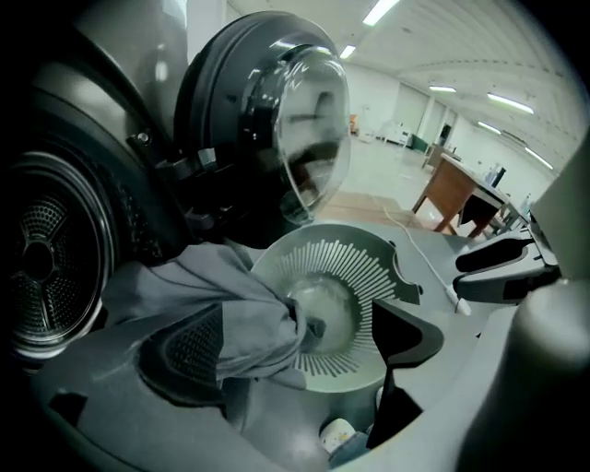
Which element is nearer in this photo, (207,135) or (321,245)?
(207,135)

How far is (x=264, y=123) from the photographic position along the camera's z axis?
115mm

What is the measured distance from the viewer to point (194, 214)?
0.475 feet

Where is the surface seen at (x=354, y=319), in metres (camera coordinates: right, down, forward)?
(0.198, 0.301, 0.440)

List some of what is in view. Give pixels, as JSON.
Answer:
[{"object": "garment", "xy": [230, 310]}]

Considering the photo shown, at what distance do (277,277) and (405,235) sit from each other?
808 millimetres

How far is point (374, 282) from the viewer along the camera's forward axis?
14.72 inches

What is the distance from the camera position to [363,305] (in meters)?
0.424

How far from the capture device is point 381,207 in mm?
1094

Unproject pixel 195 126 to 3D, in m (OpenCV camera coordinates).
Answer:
(-0.089, -0.095, 0.086)

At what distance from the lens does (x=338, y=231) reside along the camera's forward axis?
0.351 metres

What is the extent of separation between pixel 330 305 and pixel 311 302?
7.5 centimetres

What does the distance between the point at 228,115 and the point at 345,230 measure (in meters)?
0.324

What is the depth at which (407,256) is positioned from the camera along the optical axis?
25.15 inches

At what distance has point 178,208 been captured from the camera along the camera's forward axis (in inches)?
5.13

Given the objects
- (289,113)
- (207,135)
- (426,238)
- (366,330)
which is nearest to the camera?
(207,135)

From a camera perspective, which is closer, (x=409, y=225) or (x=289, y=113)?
(x=289, y=113)

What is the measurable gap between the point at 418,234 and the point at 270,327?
1018 millimetres
